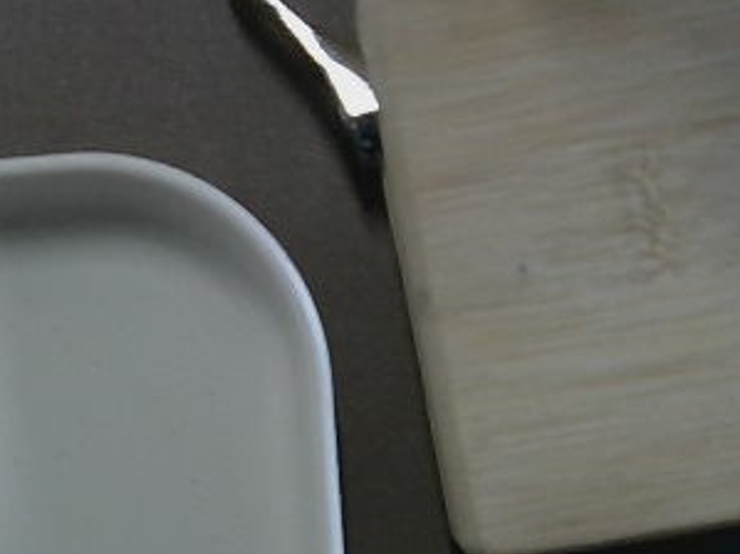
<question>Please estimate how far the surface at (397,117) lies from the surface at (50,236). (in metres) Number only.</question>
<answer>0.06</answer>
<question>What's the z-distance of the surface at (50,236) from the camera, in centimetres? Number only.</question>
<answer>17</answer>
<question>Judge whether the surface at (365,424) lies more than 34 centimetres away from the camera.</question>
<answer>No.</answer>
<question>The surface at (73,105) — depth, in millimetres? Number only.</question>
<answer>174</answer>
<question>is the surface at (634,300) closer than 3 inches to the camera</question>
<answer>No.</answer>
